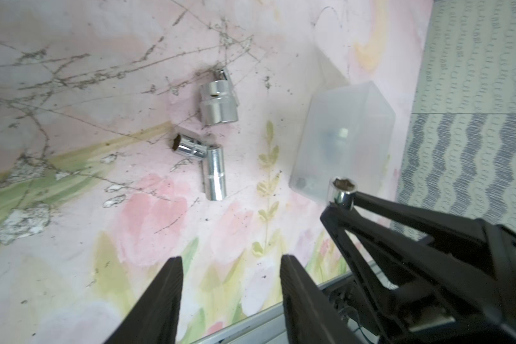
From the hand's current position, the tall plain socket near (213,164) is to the left.
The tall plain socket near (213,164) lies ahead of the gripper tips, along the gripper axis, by 10.1 cm.
